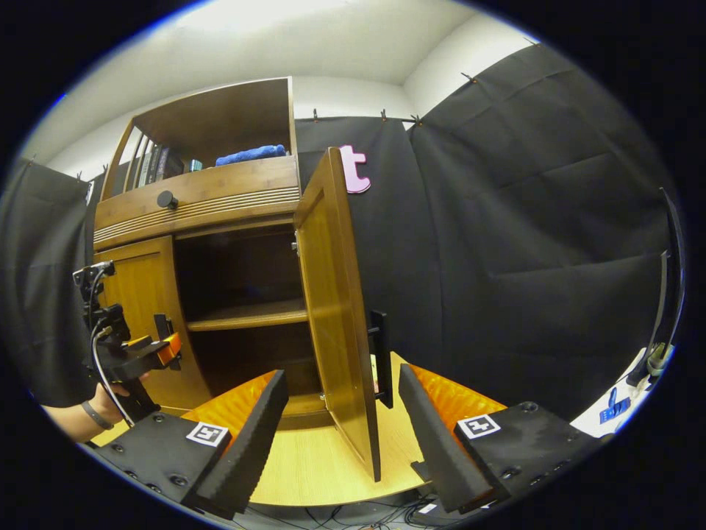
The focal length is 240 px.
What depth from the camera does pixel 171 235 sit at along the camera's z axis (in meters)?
0.23

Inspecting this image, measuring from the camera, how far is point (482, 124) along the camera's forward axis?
1.586ft

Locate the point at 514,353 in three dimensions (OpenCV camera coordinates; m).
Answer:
(0.418, 0.249, 0.456)

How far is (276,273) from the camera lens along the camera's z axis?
46.2cm

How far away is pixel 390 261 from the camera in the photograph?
634 mm

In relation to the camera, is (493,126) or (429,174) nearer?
(493,126)

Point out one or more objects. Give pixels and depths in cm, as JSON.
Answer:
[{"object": "cabinet", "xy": [201, 199], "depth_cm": 23.7}]

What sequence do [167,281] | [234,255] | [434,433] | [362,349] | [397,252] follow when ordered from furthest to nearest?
[397,252]
[234,255]
[167,281]
[362,349]
[434,433]

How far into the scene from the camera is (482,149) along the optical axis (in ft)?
1.68

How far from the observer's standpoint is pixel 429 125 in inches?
27.02

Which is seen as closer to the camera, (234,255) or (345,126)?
(234,255)

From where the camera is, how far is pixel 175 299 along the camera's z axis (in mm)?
235

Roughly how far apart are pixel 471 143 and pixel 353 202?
0.42 metres

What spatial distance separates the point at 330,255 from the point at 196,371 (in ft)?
0.89

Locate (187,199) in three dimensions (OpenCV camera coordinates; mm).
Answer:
(-208, -97, 233)

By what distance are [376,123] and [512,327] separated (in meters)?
0.82

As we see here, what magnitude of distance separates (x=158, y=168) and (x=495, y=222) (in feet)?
2.61

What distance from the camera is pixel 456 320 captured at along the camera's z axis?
63.4 centimetres
